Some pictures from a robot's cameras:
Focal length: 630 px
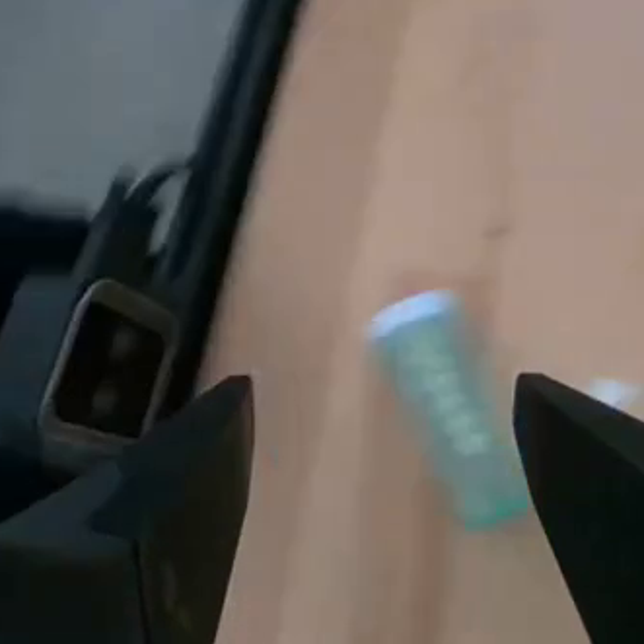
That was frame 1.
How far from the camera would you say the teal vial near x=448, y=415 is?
About 183 mm
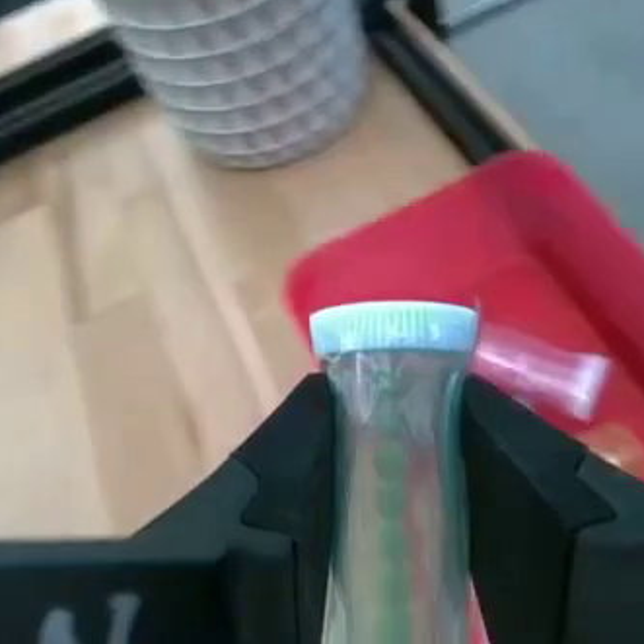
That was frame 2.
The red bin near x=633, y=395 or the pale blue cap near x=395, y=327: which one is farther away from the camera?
The red bin
